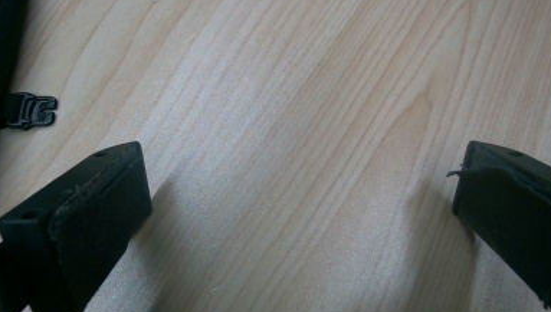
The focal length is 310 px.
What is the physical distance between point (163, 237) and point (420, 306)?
75mm

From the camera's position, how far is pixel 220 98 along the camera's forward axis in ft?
0.36

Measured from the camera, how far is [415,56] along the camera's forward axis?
11.8 cm

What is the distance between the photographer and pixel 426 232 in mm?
92

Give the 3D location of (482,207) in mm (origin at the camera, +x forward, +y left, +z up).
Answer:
(76, -51, -13)

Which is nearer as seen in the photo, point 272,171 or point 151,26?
point 272,171

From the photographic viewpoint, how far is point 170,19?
12.6cm

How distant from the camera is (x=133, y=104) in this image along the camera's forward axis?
0.11 m

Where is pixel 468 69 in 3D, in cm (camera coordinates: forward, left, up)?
(11.5, -7.2, 3.2)

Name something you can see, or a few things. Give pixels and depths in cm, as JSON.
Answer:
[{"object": "small black buckle", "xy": [29, 109], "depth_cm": 10.7}]

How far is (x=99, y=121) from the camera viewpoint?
0.353 ft

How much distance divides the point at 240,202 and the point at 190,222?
0.053ft

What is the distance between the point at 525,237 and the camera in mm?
64

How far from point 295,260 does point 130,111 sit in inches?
2.96

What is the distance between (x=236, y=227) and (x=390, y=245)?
0.150ft

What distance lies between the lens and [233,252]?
9.0cm
